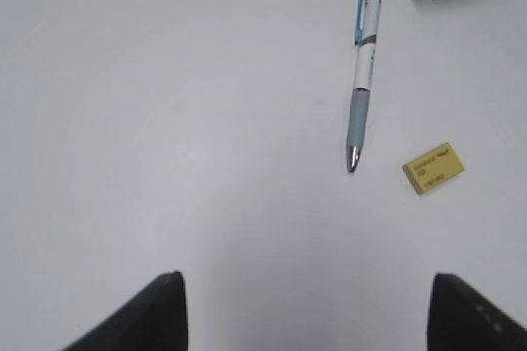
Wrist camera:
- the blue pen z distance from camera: 31.6 cm
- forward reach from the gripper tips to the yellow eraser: 18.5 cm
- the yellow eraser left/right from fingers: 8.2 cm to the right
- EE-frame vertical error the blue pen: 2.8 cm up
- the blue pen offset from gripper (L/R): 4.0 cm to the right
